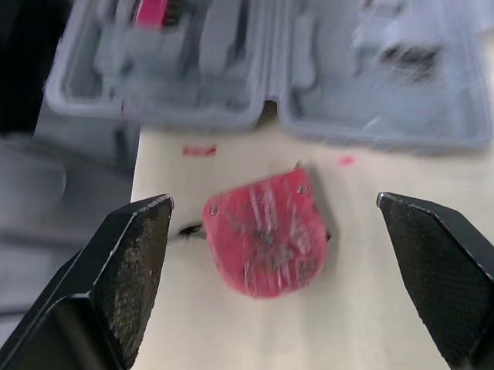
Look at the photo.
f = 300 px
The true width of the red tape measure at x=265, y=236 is 5.8 centimeters.
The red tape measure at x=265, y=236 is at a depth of 15.1 centimeters.
